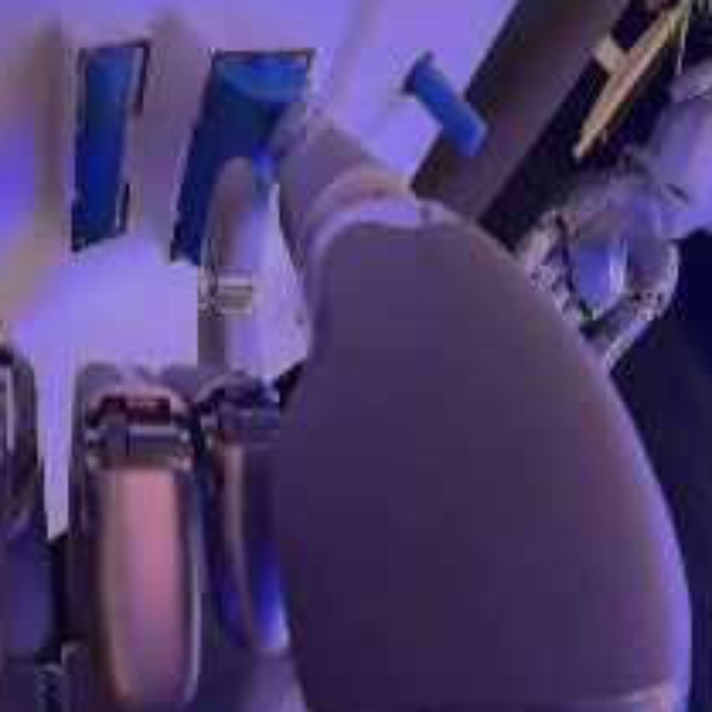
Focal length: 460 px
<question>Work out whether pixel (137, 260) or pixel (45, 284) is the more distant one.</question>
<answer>Pixel (137, 260) is the more distant one.</answer>
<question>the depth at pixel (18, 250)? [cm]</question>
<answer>Close to 11.4 cm.</answer>
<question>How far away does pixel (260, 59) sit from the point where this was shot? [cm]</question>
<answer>It's roughly 11.6 cm from the lens.</answer>
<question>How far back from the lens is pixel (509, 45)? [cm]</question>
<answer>Depth: 31.4 cm.</answer>
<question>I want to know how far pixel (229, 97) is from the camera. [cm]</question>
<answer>Depth: 11.0 cm.</answer>
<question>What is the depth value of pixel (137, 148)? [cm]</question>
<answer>About 11.4 cm from the camera.</answer>
